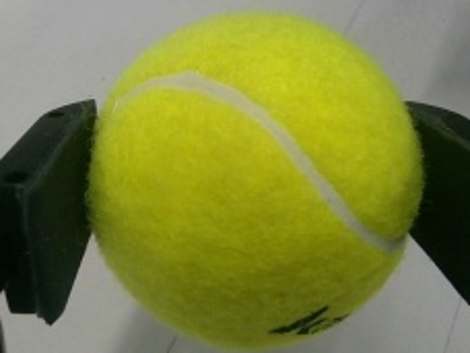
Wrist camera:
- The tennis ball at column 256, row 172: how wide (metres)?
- I'd estimate 0.067m.
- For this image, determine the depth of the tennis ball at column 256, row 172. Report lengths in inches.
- Roughly 3.0in from the viewpoint.
